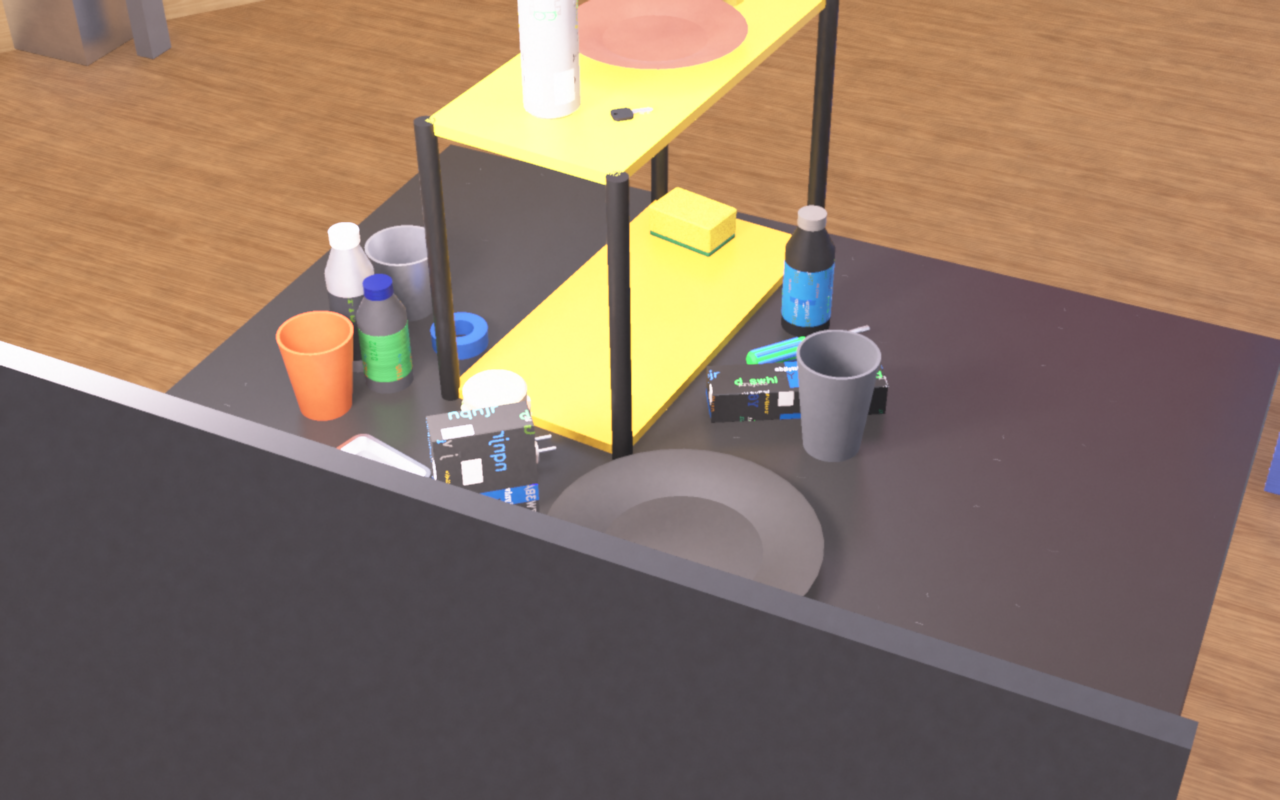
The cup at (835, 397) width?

0.07 metres.

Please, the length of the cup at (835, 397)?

0.13 metres.

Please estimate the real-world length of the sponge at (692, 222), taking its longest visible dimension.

0.10 metres.

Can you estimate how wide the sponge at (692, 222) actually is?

0.06 metres.

